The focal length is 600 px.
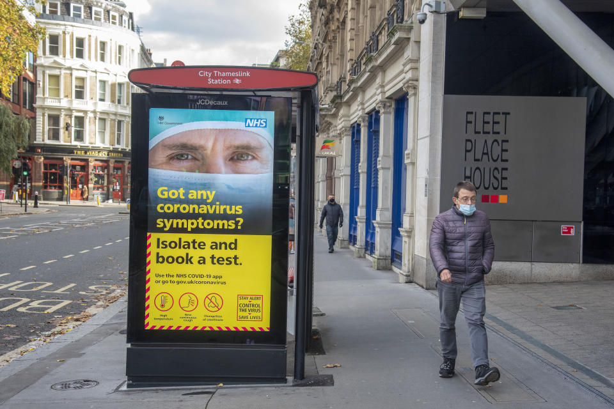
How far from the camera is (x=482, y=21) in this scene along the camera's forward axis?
10.9 meters

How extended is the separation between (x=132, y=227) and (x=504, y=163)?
757 centimetres

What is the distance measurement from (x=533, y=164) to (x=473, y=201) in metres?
6.06

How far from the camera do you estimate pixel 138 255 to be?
5363mm

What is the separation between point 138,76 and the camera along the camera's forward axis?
17.0ft

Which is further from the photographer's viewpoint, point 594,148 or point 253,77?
point 594,148

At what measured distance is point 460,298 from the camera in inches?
219

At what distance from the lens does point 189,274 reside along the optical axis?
5.39 metres

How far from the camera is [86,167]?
6047 centimetres

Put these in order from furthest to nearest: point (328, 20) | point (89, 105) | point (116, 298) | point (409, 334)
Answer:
point (89, 105)
point (328, 20)
point (116, 298)
point (409, 334)

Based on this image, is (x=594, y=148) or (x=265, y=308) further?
(x=594, y=148)

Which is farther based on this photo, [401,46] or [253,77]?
[401,46]

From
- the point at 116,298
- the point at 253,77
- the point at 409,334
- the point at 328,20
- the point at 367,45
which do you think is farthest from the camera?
the point at 328,20

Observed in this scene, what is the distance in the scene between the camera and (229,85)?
5.28 meters

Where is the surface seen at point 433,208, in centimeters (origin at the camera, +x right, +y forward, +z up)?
(232, 1088, -6)

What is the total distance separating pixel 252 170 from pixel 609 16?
29.8 ft

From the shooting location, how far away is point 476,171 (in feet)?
35.4

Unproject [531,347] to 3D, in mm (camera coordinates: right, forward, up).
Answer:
(2510, 6652, -1596)

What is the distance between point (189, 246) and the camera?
537cm

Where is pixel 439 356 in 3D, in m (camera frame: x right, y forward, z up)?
(1.40, 6.29, -1.60)

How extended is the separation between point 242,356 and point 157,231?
1.37m

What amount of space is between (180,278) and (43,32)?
29.7 m

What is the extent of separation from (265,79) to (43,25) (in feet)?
202
